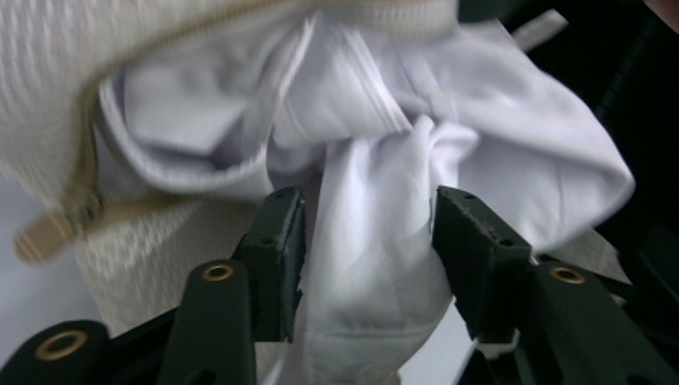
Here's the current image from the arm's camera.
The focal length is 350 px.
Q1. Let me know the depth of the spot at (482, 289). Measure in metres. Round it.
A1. 0.07 m

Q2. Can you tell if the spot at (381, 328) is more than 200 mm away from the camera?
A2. no

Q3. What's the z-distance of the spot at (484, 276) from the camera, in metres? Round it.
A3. 0.07 m

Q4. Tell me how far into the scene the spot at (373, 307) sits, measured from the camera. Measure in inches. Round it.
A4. 3 in

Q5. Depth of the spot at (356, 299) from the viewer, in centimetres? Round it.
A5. 9 cm

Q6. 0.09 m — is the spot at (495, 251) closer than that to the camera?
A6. yes

